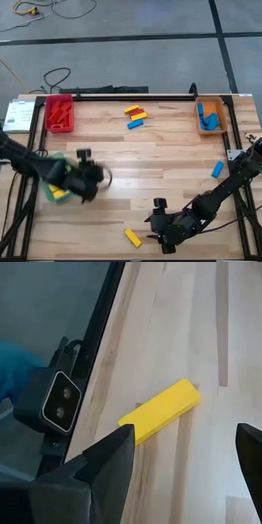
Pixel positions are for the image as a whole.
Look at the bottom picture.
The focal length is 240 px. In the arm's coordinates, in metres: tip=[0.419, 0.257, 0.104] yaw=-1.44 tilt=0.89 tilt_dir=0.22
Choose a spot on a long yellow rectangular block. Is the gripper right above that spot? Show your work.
Long yellow rectangular block: at (160, 410)
Spot straight below the gripper: (187, 477)
Offset right in the picture ≈ -0.021 m
Offset up in the picture ≈ 0.054 m
Picture right, in the arm's axes = (cos(yaw), sin(yaw)) = (cos(-1.44), sin(-1.44)) = (0.130, -0.991)
Picture up, in the arm's axes = (-sin(yaw), cos(yaw)) = (0.991, 0.130)
Move = offset right × picture right + offset up × picture up = -0.021 × (0.130, -0.991) + 0.054 × (0.991, 0.130) = (0.051, 0.028) m
Target = tip + move = (0.419, 0.257) + (0.051, 0.028) = (0.470, 0.285) m
Distance to move = √(0.051² + 0.028²) = 0.058 m
Lined up (within 0.02 m)? 0.058 ≥ 0.02, so no
